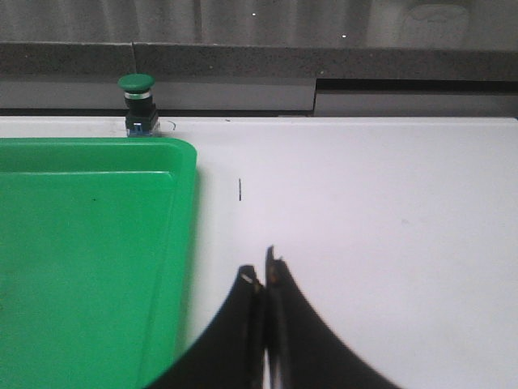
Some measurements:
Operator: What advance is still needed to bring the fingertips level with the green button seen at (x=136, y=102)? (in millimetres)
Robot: Something like 336 mm.
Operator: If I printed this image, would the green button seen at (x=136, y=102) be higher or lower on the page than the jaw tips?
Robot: In the image, the green button seen at (x=136, y=102) appears higher than the jaw tips.
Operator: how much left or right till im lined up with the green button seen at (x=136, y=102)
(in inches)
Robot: Something like 5.3 in to the left.
